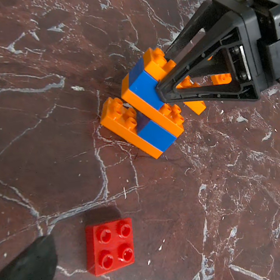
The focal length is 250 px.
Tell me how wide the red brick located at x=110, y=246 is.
I'd estimate 3.5 centimeters.

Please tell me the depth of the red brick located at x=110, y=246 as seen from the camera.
That's 19.1 centimeters.

